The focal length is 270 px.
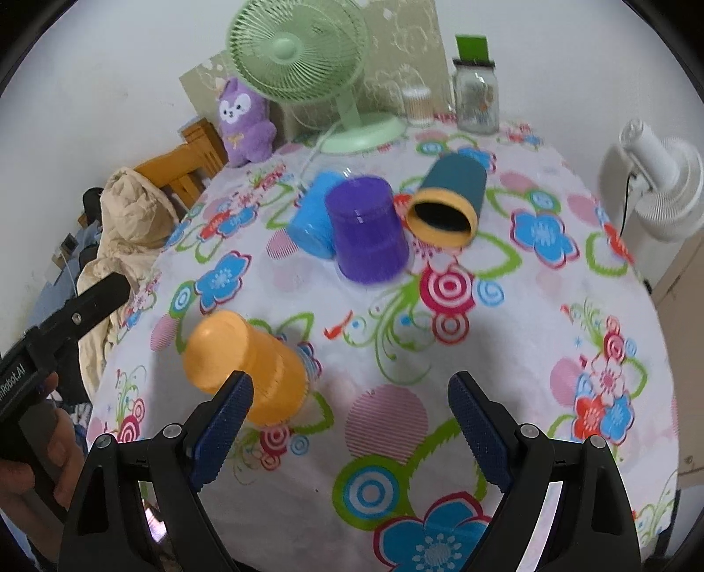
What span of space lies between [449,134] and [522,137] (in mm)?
138

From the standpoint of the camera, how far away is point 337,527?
0.136 meters

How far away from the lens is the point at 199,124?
1.551 feet

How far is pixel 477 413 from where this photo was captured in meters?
0.080

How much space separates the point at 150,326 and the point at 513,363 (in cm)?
41.9

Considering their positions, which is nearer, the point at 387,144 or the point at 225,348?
the point at 225,348

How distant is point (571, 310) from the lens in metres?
0.173

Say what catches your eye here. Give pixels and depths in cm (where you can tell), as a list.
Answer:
- blue cup (312, 220): 23.8 cm
- purple cup (367, 228): 19.4 cm
- orange cup (247, 364)

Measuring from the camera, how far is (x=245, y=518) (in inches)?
5.82

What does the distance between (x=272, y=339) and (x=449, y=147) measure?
38.4 cm

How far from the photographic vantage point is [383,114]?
1.456 ft

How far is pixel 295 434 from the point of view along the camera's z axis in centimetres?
18.3

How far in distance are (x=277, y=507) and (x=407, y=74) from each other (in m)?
0.677

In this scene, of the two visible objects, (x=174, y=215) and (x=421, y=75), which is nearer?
(x=421, y=75)

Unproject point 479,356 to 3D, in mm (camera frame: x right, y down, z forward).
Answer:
(96, 40, 180)

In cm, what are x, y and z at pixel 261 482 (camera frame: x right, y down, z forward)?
(-6.7, 13.7, 16.5)

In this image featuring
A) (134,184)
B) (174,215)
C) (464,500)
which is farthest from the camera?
(174,215)

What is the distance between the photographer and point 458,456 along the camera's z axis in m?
0.146
